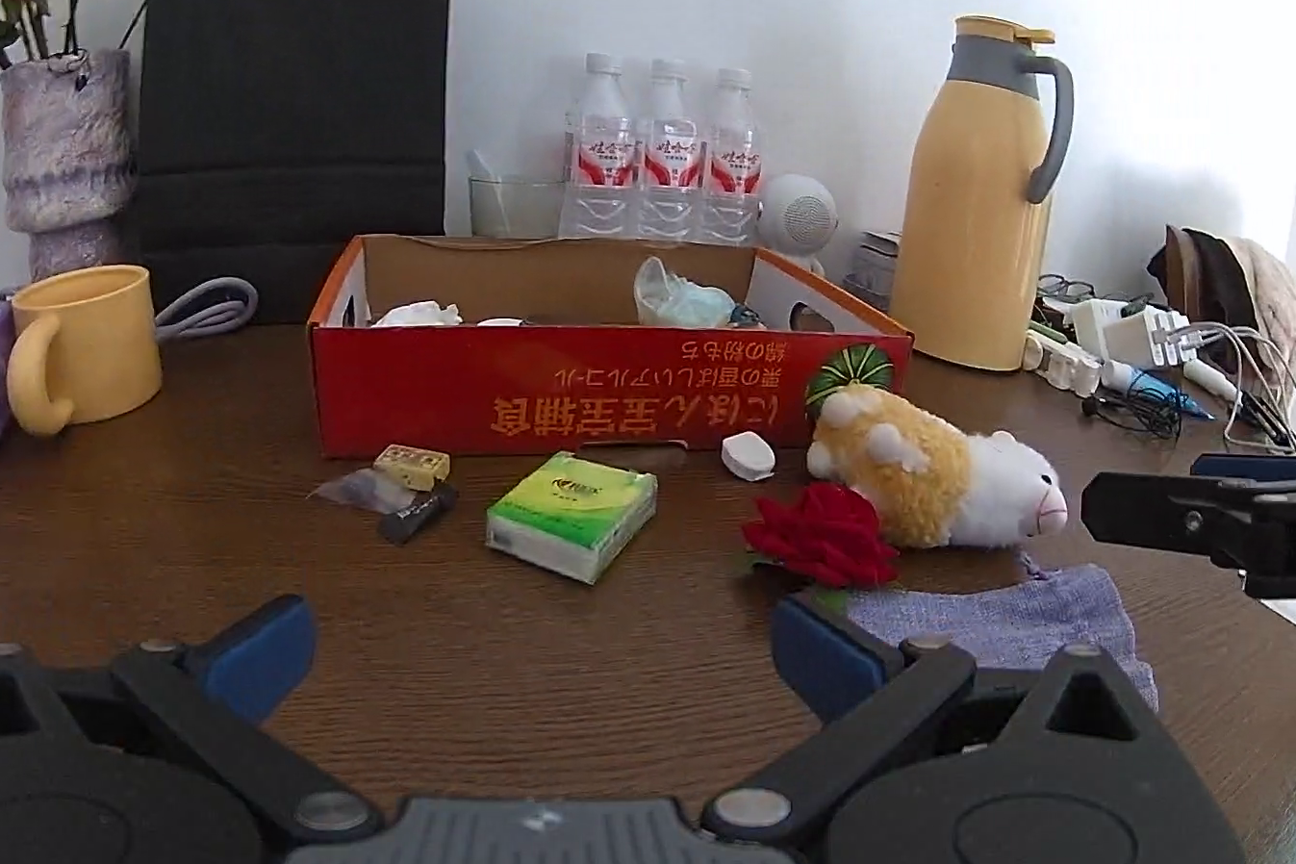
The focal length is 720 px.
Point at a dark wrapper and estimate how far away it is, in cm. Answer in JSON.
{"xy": [415, 514], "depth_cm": 31.0}
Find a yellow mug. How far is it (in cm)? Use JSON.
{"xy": [87, 357], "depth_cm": 36.4}
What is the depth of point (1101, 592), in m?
0.230
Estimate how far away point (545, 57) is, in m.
0.613
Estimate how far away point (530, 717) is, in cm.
21.7
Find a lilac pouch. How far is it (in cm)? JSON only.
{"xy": [1020, 626], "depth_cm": 24.4}
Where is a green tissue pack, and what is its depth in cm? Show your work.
Location: (571, 517)
Opposite edges: (508, 492), (635, 535)
Span in the image = √((635 - 508)² + (535 - 492)²) = 134 px
Real span ≈ 5.6 cm
Distance = focal length · real span / span in the image = 720 · 5.6 / 134 = 30.1 cm
